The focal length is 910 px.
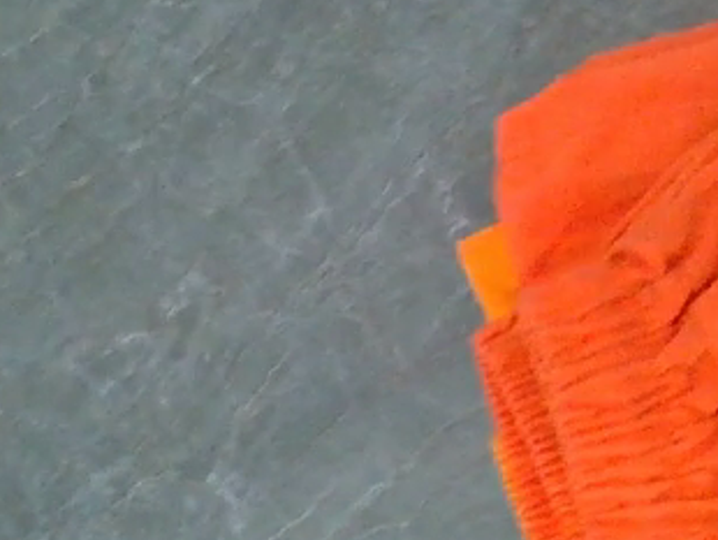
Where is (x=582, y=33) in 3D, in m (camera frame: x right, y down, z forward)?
(0.087, -0.092, 0.357)

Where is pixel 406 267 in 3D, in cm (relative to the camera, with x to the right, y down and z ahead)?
(1.9, 0.0, 36.0)

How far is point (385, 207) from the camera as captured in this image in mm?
371

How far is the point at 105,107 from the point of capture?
1.465 feet

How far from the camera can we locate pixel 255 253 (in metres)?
0.390

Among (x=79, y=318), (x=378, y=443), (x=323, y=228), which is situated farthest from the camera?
(x=79, y=318)

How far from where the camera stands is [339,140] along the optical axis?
0.389m

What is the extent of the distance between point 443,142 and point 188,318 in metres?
0.132

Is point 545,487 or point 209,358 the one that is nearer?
point 545,487

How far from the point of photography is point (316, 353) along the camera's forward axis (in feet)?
1.202

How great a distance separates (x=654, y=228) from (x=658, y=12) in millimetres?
147

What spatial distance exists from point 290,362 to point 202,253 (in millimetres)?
68

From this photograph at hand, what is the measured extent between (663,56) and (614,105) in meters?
0.023

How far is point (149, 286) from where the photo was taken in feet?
1.341

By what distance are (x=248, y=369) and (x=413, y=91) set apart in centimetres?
13.4

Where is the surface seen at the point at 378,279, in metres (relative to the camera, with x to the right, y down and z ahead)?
(0.008, 0.004, 0.364)

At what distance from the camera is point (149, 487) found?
38.2 cm

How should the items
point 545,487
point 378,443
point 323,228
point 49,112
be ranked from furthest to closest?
point 49,112, point 323,228, point 378,443, point 545,487

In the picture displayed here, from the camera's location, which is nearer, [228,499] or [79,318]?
[228,499]

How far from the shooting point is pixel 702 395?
0.220 m

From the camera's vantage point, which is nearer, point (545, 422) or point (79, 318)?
point (545, 422)

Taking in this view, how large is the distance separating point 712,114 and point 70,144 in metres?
0.301

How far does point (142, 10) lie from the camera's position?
454 mm
